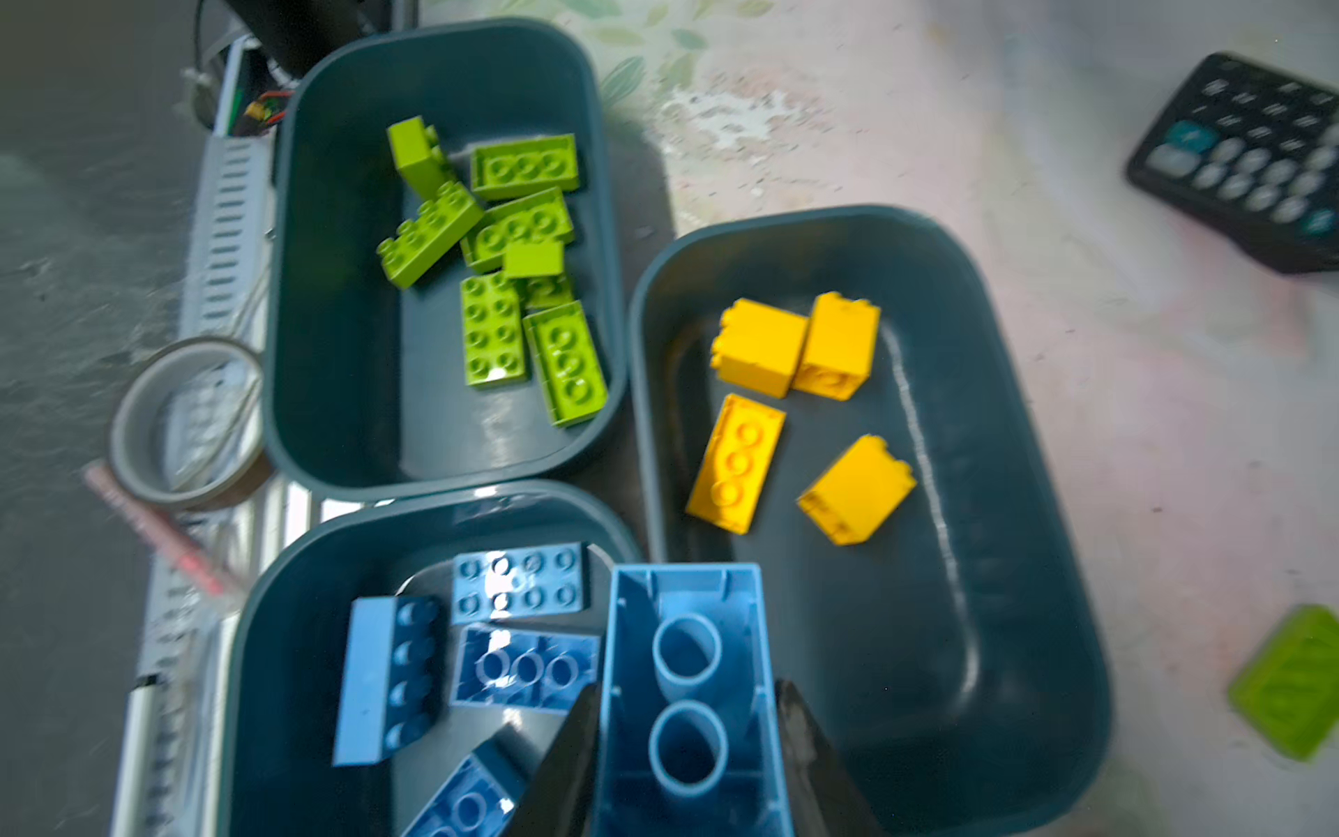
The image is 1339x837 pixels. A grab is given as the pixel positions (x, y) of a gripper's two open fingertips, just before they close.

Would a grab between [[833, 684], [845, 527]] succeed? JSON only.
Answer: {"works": false, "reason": "finger_hits_object"}

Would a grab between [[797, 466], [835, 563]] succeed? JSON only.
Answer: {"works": true}

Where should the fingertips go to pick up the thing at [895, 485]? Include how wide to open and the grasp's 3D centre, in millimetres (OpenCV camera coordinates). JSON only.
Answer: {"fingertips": [[810, 453], [887, 534]], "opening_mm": 54, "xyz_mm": [89, 28, 249]}

